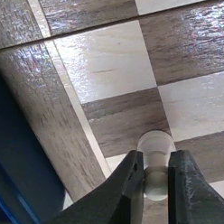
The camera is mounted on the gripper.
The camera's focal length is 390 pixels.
Q: Can you tell how far the small pale tan wooden pawn at (156, 148) is from the camera?
(a) 403 millimeters
(b) 647 millimeters
(c) 157 millimeters
(d) 252 millimeters
A: c
Q: the depth at the point at (50, 30)?
(a) 138 millimeters
(b) 87 millimeters
A: a
Q: the point at (108, 220) or the point at (175, 54) nearer to camera
(a) the point at (175, 54)
(b) the point at (108, 220)
A: b
Q: Which of the point at (129, 197) and the point at (78, 23) is at the greater distance from the camera?
(a) the point at (129, 197)
(b) the point at (78, 23)
A: b
Q: What's the depth of the point at (127, 72) in this frame?
(a) 68 millimeters
(b) 146 millimeters
A: b
Q: Find the depth of the point at (71, 50).
(a) 66 millimeters
(b) 142 millimeters
A: b
Q: If you measured straight from the small pale tan wooden pawn at (156, 148) to the point at (129, 197) with a ruler, what would you get?
(a) 63 millimeters
(b) 26 millimeters
(c) 40 millimeters
A: a
